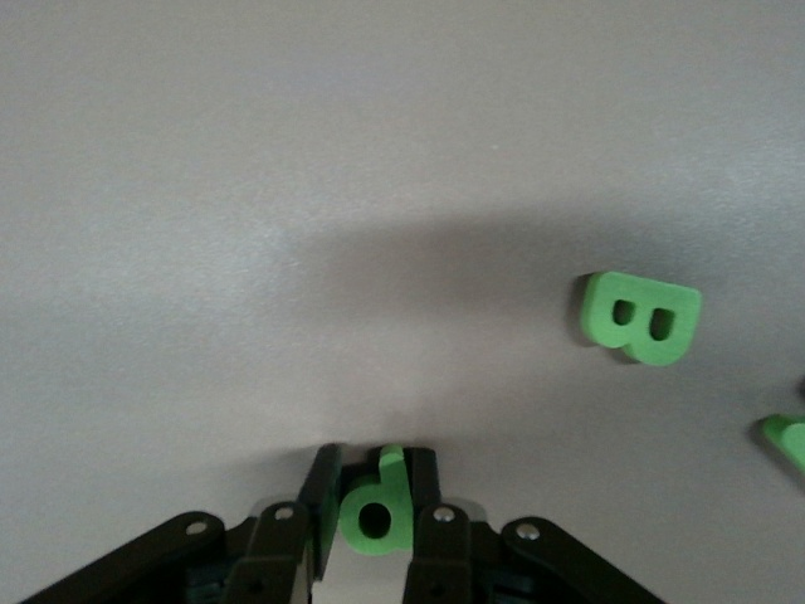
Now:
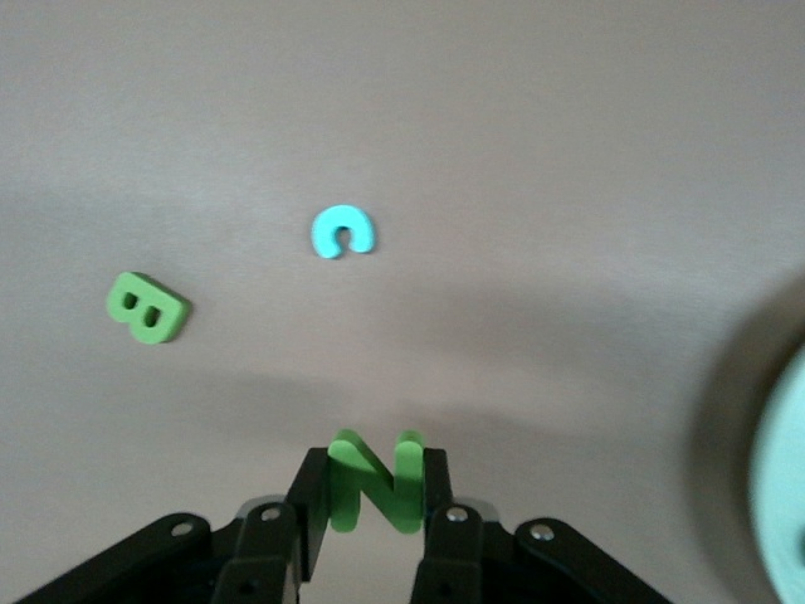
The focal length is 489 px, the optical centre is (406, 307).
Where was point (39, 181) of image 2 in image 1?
[429, 190]
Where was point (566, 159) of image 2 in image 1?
out of view
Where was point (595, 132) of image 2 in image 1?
out of view
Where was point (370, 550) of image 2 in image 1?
out of view
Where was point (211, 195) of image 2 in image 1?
[681, 126]
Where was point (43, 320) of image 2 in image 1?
[485, 383]
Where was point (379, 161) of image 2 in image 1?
out of view
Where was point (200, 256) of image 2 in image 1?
[687, 218]
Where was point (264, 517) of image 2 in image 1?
on the gripper
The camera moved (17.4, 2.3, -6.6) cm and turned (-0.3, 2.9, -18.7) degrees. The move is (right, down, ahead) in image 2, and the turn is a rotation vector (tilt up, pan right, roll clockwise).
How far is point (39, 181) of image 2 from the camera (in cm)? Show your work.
Match in image 1: (429, 190)
Lens distortion: small
Without the rotation = (429, 190) rotated by (0.3, -2.9, 18.7) degrees = (441, 197)
Parallax in x = 441 - 39 = 402 px
Pixels from centre = 441 - 406 = 35 px
Depth = (focal length * move right - pixels from centre * move ahead) / parallax = (489 * 17.4 - 35 * (-6.6)) / 402 = (8508.6 - (-231)) / 402 = 8739.6 / 402 = 21.7 cm
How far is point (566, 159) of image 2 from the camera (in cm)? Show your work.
Match in image 1: out of view, so can't triangulate
Estimated depth ≈ 21.1 cm
